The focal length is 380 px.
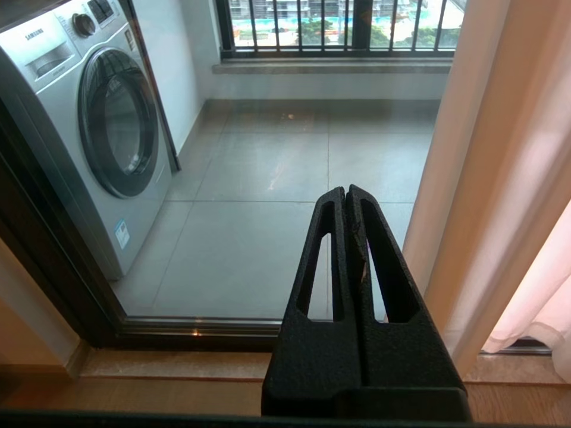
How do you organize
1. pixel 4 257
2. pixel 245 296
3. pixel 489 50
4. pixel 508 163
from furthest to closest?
pixel 245 296 > pixel 4 257 > pixel 508 163 > pixel 489 50

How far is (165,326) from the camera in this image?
1146mm

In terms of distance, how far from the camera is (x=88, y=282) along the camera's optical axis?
1012 millimetres

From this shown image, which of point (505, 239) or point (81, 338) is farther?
point (81, 338)

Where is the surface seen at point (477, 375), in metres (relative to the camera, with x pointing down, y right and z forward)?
(0.453, 0.536, 1.019)

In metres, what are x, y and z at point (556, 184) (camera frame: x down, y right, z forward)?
(-0.037, 0.342, 0.455)

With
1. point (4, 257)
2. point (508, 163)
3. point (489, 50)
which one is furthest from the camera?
point (4, 257)

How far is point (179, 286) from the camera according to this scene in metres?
1.281

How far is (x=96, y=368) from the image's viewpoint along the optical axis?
112.3cm

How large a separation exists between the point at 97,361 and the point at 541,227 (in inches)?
45.95

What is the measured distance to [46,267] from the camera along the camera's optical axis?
939 millimetres

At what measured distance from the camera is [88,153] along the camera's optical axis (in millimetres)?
1069

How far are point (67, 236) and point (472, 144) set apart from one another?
896mm

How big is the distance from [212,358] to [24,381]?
52.0cm

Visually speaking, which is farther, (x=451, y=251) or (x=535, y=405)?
(x=535, y=405)

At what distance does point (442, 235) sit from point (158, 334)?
903 millimetres

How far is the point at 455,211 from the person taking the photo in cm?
48.3

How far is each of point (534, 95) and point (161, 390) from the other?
1.082 m

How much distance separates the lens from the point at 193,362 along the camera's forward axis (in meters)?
1.101

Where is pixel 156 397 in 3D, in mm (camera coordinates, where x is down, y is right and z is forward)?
(492, -341, 1046)

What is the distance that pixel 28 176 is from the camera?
0.829 meters

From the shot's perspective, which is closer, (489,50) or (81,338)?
(489,50)

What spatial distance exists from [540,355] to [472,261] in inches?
29.14
